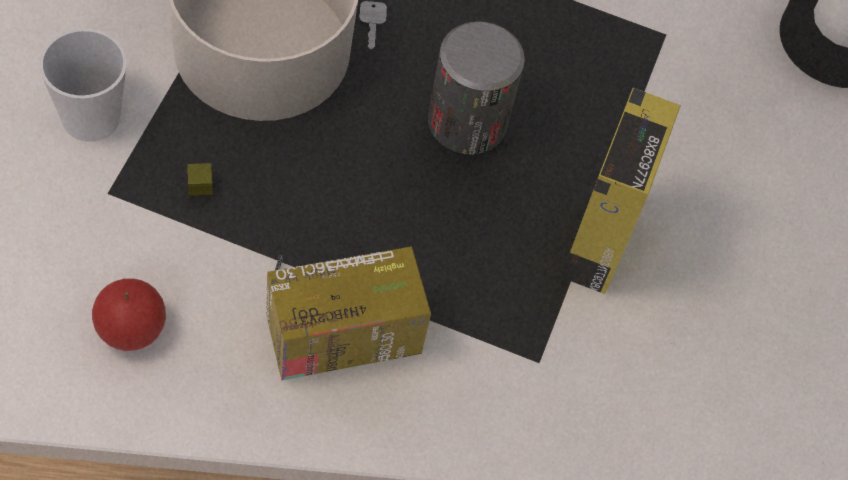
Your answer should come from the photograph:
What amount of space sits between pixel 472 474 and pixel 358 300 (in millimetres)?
172

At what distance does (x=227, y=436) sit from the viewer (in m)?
1.280

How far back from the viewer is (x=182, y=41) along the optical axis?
1.387 meters

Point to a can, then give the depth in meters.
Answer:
(475, 87), 1.346 meters

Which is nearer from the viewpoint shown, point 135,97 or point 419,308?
point 419,308

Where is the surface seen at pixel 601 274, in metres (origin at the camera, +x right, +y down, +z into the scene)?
(0.153, 0.030, 1.356)

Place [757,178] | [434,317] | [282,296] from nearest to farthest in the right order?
[282,296] < [434,317] < [757,178]

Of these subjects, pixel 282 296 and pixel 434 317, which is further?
pixel 434 317

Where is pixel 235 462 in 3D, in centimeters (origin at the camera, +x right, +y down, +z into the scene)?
(-15.3, 18.0, 127.1)

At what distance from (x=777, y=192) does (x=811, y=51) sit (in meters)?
0.150

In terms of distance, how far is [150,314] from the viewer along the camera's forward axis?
127.4 centimetres

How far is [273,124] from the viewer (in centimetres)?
143.4

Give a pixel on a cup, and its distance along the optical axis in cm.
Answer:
[85,74], 140.4 cm

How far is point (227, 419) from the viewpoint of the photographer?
1.287m

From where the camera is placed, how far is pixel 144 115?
4.676ft

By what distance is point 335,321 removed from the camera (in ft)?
4.119

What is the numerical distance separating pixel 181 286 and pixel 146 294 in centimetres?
6.8

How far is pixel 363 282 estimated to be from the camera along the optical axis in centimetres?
127.6

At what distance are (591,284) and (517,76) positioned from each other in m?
0.193
